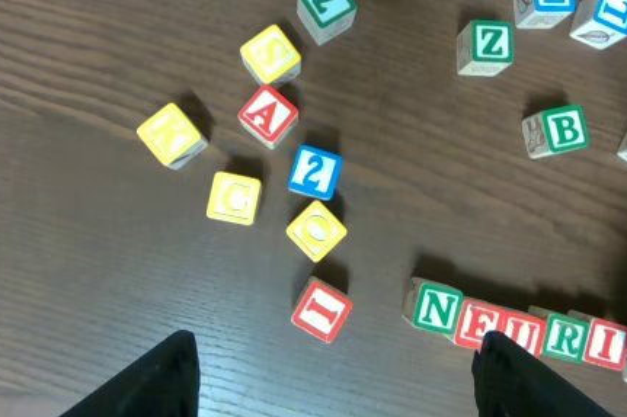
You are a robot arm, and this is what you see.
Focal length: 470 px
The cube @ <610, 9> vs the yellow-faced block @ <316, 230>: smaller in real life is the yellow-faced block.
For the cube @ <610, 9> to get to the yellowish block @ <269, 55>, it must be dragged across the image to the left.
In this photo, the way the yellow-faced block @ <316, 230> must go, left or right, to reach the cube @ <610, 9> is right.
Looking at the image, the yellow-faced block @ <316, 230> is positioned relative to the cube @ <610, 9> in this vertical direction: down.
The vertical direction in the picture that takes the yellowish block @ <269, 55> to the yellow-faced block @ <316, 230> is down.
